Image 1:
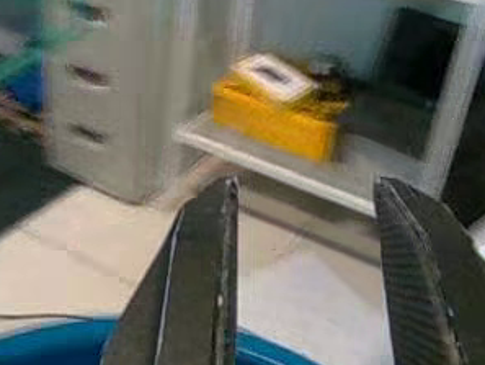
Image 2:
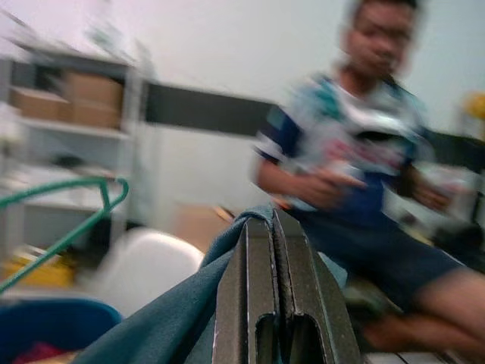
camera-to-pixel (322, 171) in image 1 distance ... 124.5cm
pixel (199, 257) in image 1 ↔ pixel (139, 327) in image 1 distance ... 1.2cm
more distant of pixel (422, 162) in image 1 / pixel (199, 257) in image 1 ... pixel (422, 162) in image 1
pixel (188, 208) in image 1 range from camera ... 9.7cm
